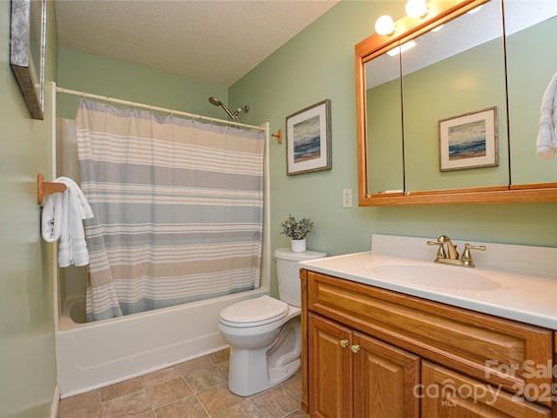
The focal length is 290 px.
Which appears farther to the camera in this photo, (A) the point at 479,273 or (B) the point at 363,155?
(B) the point at 363,155

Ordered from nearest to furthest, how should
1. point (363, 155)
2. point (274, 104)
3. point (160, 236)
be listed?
point (363, 155), point (160, 236), point (274, 104)

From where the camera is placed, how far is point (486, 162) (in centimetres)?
123

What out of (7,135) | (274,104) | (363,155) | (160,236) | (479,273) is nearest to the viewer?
(7,135)

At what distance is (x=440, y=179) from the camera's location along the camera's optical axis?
137cm

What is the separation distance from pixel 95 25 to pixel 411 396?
2.90 metres

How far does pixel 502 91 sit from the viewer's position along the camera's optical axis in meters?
1.17

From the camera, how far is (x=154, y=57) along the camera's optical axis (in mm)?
2543

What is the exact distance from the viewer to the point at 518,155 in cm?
114

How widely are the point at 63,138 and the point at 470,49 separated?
2379 millimetres

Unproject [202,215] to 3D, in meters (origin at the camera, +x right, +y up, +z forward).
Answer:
(-0.60, -0.05, 2.24)

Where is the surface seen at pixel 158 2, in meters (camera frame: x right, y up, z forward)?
(-0.79, 1.36, 1.87)

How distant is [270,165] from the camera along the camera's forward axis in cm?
254

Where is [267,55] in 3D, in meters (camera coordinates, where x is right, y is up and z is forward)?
(-0.10, 1.36, 2.53)

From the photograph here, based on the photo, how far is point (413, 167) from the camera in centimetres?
148

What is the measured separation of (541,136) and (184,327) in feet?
7.09

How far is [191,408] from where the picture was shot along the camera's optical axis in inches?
60.5

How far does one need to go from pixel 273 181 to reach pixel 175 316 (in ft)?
4.31

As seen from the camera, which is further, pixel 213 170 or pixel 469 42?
pixel 213 170

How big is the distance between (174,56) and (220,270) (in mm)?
1932

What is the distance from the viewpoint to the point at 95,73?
249cm

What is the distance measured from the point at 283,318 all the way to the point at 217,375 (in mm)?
618

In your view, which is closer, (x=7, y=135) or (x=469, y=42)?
(x=7, y=135)
